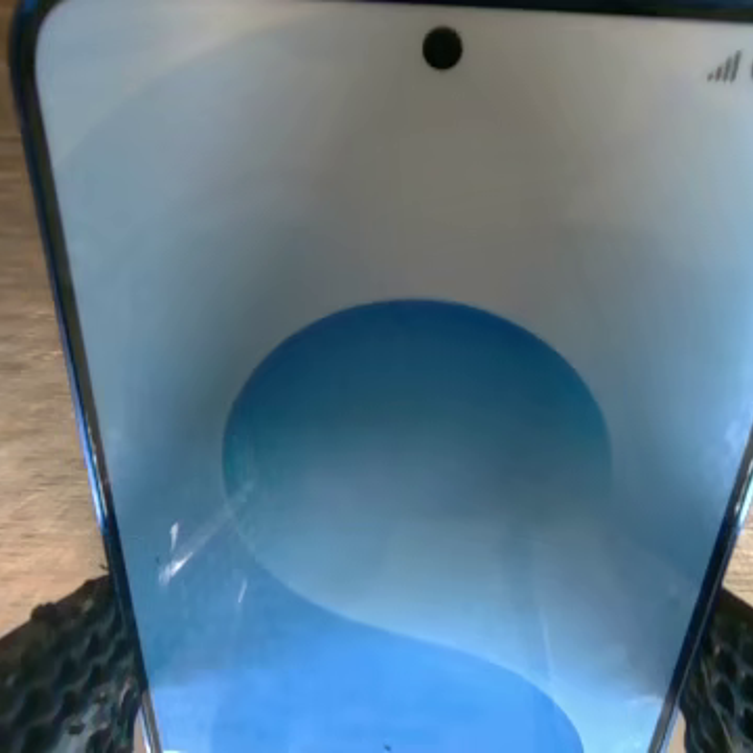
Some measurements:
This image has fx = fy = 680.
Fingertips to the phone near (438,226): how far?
about 57 mm
